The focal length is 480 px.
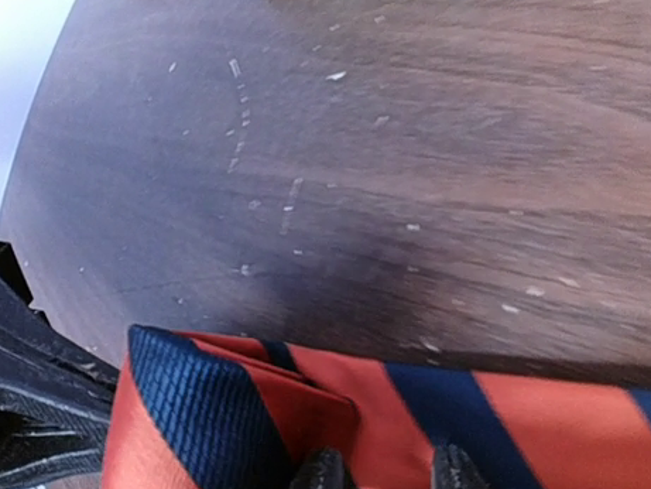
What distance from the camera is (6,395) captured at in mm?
89

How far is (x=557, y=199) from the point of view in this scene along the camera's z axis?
0.315 ft

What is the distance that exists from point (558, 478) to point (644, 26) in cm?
10.1

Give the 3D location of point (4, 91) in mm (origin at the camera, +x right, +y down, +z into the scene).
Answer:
(-376, -166, 453)

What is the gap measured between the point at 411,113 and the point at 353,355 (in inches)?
2.63

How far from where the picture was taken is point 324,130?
146 millimetres

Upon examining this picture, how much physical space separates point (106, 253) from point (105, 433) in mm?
161

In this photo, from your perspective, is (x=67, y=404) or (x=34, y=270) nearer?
(x=67, y=404)

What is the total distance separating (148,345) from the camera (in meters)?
0.08

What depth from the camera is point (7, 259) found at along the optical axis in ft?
0.48

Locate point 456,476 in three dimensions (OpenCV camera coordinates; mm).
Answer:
(23, 42, 77)

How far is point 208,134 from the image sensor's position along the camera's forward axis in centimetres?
19.0

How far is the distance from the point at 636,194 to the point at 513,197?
0.03 metres

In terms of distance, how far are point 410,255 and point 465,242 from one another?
0.01 metres

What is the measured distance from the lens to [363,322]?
4.89 inches

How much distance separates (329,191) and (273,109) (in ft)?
0.15

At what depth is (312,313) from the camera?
0.447ft

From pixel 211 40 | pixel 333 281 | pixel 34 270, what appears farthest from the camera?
pixel 34 270

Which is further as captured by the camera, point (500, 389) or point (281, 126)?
point (281, 126)

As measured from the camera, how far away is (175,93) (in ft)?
0.72

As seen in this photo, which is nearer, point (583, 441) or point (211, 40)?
point (583, 441)

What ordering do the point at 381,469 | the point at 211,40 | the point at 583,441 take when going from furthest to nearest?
the point at 211,40
the point at 381,469
the point at 583,441

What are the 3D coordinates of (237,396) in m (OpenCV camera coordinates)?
(-0.015, 0.026, 0.079)
